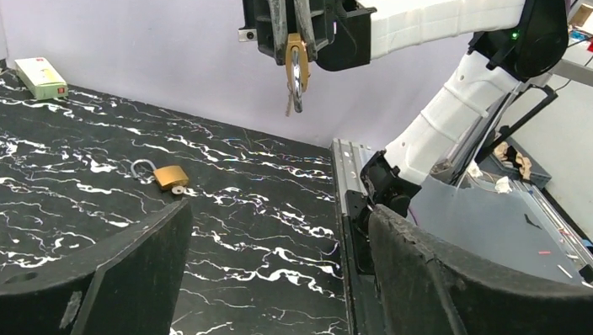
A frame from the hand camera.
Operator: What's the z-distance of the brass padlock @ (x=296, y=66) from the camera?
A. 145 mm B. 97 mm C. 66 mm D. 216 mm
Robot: D
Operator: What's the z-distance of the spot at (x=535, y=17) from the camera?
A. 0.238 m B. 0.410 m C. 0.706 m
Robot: B
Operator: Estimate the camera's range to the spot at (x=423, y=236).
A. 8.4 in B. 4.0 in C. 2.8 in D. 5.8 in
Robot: B
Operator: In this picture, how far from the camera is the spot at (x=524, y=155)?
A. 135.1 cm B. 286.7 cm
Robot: B
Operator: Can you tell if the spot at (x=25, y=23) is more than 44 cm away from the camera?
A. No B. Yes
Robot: B
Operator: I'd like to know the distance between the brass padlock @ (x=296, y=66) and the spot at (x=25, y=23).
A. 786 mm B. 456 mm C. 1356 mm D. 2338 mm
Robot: A
